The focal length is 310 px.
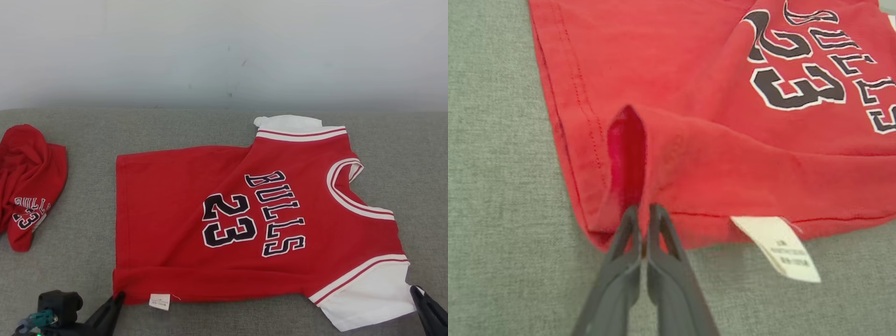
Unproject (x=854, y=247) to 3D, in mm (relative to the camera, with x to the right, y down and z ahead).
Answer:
(100, 44, 179)

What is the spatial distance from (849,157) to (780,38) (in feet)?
0.38

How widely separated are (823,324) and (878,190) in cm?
9.3

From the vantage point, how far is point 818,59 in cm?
25.4

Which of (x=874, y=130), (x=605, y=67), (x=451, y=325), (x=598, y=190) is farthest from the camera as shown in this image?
(x=874, y=130)

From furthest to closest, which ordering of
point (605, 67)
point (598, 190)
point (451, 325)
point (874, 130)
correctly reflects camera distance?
point (874, 130), point (605, 67), point (598, 190), point (451, 325)

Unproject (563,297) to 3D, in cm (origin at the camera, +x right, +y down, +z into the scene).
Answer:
(-4.2, 5.1, 11.6)

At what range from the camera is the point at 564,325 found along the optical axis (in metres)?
0.11

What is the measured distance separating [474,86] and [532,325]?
0.12 meters

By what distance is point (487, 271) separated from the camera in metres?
0.11

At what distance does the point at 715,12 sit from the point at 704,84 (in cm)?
9.1

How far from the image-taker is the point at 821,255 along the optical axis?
0.17 meters

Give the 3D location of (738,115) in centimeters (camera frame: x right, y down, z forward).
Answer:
(3.8, -3.0, 18.9)

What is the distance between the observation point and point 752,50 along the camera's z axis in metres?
0.23

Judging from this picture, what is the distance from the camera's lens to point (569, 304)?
11.5 cm

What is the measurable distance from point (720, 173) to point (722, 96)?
55 millimetres

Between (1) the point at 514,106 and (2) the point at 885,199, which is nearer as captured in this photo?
(1) the point at 514,106

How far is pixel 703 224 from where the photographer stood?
0.14 meters

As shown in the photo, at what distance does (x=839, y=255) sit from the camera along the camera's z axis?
173 millimetres

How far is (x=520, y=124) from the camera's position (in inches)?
5.61

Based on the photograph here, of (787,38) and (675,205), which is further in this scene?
(787,38)

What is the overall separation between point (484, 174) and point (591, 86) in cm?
7.2

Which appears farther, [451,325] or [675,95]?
[675,95]
